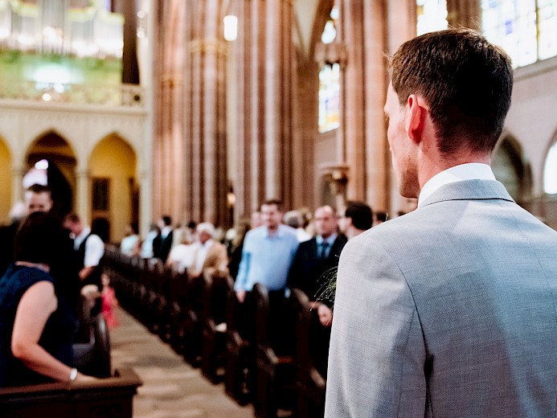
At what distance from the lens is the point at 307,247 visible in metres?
5.45

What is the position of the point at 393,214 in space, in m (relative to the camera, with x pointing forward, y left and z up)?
(8.45, -1.50, -0.07)

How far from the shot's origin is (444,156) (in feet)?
3.41

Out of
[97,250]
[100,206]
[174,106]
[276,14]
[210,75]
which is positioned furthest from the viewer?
[100,206]

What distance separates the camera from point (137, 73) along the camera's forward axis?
1027 inches

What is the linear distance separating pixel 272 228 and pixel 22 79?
63.9 feet

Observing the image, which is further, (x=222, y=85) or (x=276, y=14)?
(x=222, y=85)

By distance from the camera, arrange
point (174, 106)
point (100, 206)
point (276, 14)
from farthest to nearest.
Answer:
point (100, 206) > point (174, 106) > point (276, 14)

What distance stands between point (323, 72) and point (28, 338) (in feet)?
68.4

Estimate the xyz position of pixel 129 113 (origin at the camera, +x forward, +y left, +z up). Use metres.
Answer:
(23.51, 5.32, 3.42)

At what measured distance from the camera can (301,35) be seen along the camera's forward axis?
23522 mm

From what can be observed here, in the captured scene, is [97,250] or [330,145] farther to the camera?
[330,145]

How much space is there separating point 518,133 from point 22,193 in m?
16.4

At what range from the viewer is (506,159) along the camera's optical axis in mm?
17781

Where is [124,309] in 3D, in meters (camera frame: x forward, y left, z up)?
(13.61, 3.16, -2.07)

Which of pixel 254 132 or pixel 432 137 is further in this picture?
pixel 254 132

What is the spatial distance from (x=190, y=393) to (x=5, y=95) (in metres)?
18.1

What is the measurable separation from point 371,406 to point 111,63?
25.1m

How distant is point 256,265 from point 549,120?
11.2m

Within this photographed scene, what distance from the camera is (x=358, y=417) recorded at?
3.01 ft

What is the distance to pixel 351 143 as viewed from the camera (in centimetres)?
895

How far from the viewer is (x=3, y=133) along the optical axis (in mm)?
21771

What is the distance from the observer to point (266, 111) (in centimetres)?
1320
